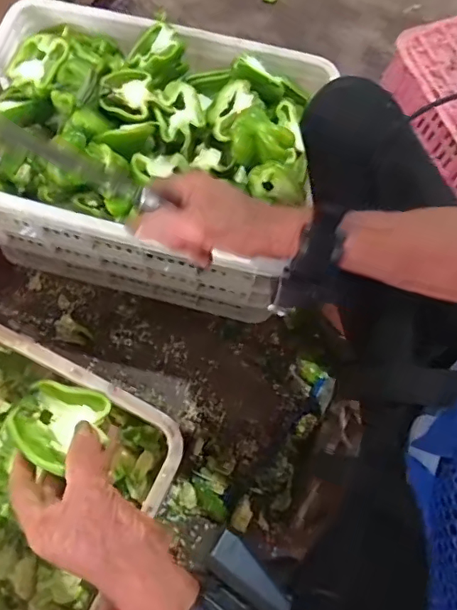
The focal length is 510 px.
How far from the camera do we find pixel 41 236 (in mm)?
749

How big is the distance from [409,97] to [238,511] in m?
0.680

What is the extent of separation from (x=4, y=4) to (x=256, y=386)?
0.846 metres

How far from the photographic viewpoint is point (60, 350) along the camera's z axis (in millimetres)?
853

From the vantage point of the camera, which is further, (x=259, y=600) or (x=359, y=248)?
(x=359, y=248)

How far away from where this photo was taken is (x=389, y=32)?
1.169 m

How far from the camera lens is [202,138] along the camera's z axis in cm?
72.1

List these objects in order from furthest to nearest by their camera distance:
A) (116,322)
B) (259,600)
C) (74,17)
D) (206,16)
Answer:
(206,16), (116,322), (74,17), (259,600)

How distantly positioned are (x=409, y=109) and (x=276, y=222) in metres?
0.508

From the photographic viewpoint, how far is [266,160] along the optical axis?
687 millimetres

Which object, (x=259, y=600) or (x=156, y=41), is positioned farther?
(x=156, y=41)

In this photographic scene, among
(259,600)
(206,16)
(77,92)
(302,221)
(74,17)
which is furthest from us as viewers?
(206,16)

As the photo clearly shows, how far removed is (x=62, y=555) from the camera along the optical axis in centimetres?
35.9

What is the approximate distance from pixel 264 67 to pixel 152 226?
43.4cm

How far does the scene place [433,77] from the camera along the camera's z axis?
0.754 metres

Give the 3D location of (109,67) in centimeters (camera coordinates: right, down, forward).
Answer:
(-17.5, -35.0, 72.0)

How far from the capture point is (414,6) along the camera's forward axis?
1233 mm

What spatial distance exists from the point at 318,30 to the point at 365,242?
0.944 m

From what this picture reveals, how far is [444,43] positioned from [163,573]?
819 millimetres

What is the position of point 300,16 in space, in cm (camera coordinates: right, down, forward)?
(16.5, -66.4, 114.2)

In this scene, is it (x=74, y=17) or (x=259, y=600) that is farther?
(x=74, y=17)

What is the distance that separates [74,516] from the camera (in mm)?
362

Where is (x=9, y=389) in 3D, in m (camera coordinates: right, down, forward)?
(-0.299, 0.116, 0.682)
